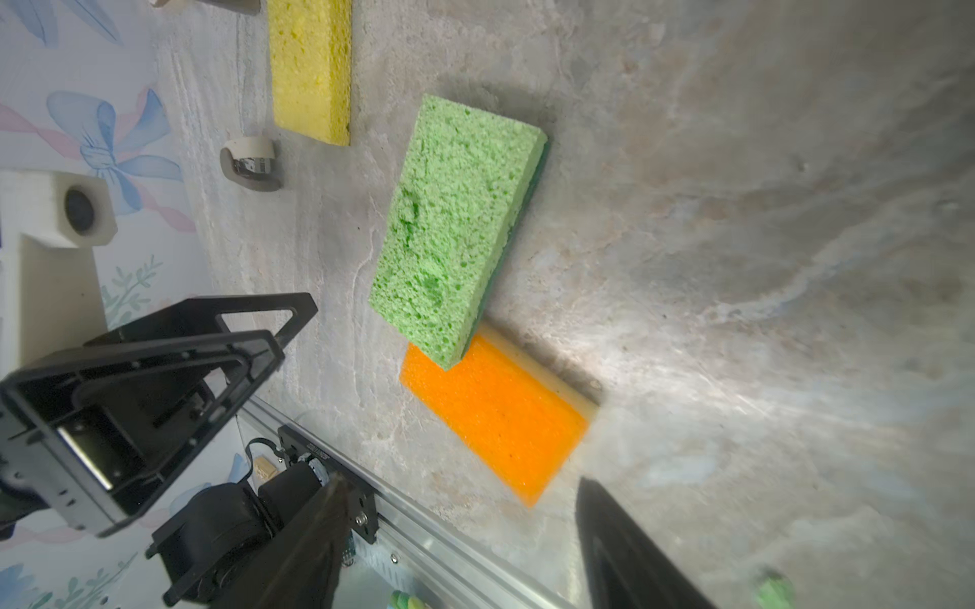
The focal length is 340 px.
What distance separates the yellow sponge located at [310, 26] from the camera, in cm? The depth of the yellow sponge located at [310, 26] is 21.6 centimetres.
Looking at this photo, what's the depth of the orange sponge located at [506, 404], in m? In this image, the depth of the orange sponge located at [506, 404] is roughly 0.191 metres.
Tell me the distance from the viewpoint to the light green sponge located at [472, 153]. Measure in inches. Measured from the camera, the light green sponge located at [472, 153] is 6.3 inches away.
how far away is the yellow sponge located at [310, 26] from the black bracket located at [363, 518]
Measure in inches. The Euclidean distance from the black bracket located at [363, 518] to the yellow sponge located at [310, 26] measures 15.9 inches.
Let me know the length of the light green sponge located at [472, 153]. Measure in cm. End to end, the light green sponge located at [472, 153] spans about 11.6 centimetres.
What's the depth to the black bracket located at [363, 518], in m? The distance between the lens and the black bracket located at [363, 518] is 0.360 metres.
